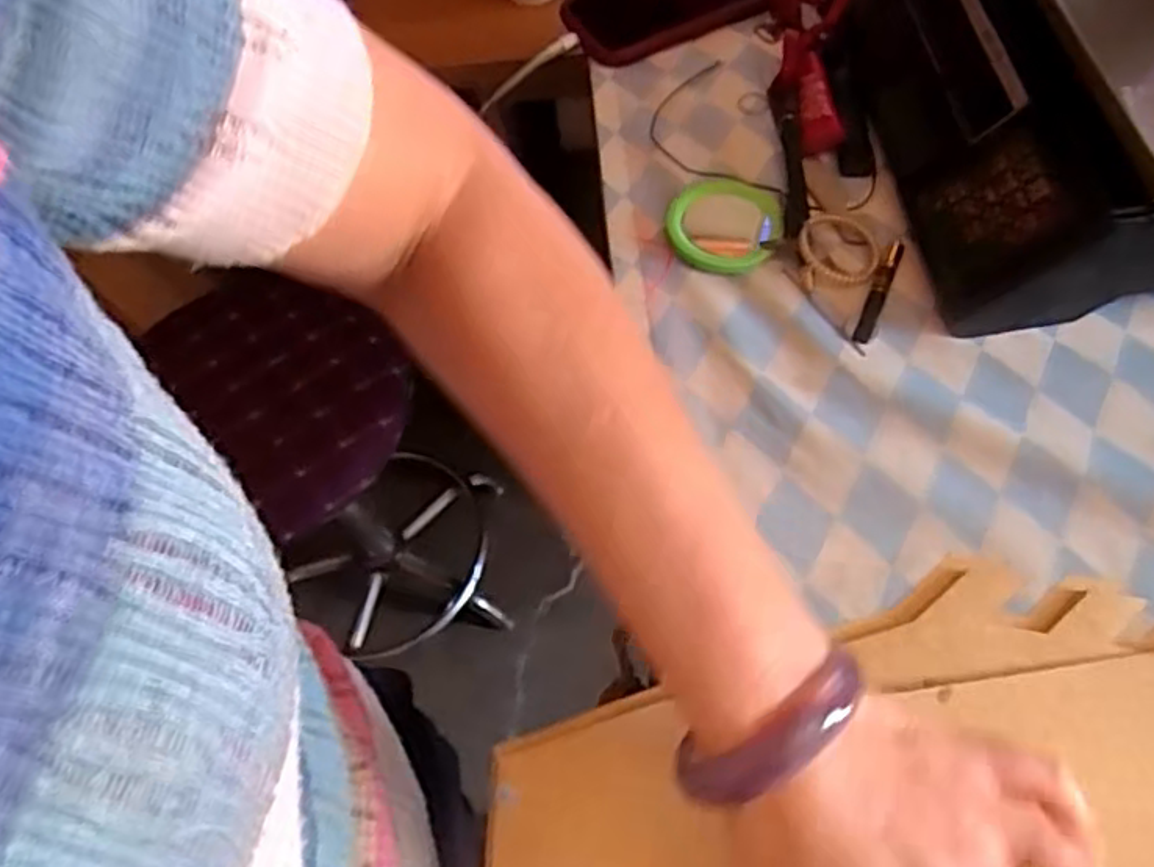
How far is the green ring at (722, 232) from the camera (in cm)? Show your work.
Edges: (662, 226), (782, 226)
True size ≈ 6.9 cm
Size in pixels = 782 - 662 = 120 px
Focal length ≈ 890 px
Depth = focal length · true size / size in pixels = 890 · 6.9 / 120 = 51.2 cm
